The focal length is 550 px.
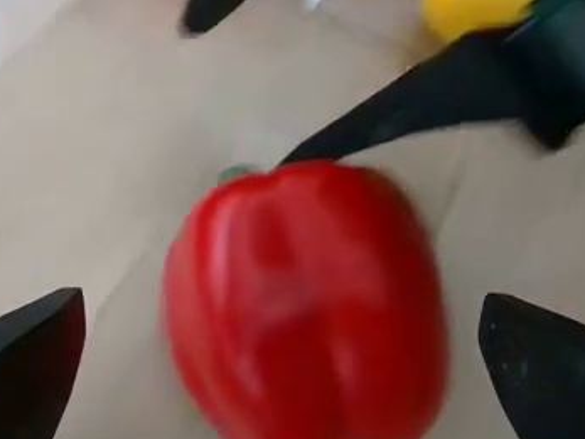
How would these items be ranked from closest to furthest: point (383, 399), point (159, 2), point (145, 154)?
point (383, 399) < point (145, 154) < point (159, 2)

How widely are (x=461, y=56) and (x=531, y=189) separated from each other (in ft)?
0.485

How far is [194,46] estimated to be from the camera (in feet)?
0.792

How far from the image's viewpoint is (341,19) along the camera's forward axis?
10.53 inches

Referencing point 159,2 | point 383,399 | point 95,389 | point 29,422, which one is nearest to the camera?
point 29,422

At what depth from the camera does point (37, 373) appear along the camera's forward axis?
0.089 m

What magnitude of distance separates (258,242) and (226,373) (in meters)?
0.033

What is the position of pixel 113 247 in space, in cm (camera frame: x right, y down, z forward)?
(-6.6, 1.0, 19.4)

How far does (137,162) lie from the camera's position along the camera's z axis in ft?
0.691

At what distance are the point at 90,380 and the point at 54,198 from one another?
0.069 meters

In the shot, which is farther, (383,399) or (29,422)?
(383,399)

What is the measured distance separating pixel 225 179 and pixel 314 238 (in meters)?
0.088

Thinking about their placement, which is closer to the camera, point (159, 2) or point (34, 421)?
point (34, 421)

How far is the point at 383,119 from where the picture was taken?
5.55 inches

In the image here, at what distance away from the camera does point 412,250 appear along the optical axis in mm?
146

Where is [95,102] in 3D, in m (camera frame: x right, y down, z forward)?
(-0.082, -0.048, 0.217)

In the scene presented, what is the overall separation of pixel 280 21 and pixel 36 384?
0.213 meters

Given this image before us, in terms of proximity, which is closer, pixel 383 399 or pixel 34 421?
pixel 34 421

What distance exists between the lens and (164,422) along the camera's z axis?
174 mm

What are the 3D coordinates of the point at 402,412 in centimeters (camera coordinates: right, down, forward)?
(2.6, 4.6, 13.4)

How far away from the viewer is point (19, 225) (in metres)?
0.188

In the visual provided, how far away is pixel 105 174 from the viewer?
0.673 feet

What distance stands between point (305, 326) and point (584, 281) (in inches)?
6.20
